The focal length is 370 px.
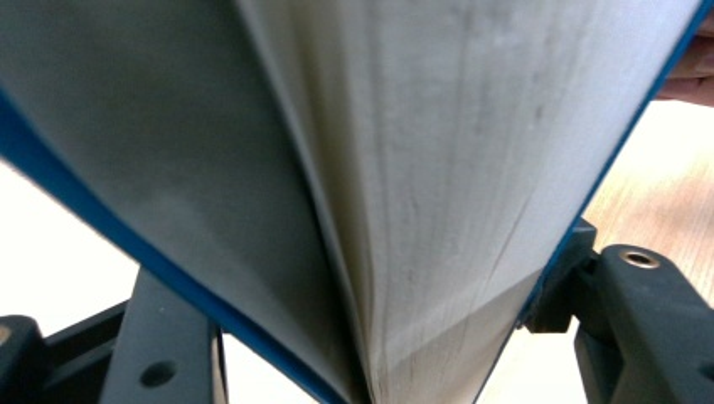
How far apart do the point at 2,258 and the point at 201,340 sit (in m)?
0.235

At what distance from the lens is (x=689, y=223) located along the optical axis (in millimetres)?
218

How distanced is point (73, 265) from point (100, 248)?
15 millimetres

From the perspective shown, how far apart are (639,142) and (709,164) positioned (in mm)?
44

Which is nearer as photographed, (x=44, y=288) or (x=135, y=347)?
(x=135, y=347)

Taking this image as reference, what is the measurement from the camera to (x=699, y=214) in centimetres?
22.3

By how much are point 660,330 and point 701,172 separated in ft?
0.896

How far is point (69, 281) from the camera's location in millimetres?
197

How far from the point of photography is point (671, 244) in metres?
0.207

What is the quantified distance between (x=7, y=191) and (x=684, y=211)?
44.5cm

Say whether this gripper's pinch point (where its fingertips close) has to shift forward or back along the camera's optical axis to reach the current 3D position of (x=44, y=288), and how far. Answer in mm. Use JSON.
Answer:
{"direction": "forward", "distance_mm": 82}

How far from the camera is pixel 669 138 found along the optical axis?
0.915 feet

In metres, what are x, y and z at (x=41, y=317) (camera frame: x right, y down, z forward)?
(-0.159, 0.058, 0.182)

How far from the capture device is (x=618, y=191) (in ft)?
0.783

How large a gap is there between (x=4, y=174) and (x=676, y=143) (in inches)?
19.61

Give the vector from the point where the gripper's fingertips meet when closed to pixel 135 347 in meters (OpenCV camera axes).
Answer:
(-0.044, 0.021, -0.055)

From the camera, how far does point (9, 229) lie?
0.225 meters

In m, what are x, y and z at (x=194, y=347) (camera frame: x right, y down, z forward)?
(-0.025, 0.022, 0.056)

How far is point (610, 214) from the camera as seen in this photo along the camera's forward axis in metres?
0.224

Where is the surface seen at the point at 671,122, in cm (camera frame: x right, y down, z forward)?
(25.5, -6.5, 29.4)

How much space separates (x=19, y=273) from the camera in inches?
7.91
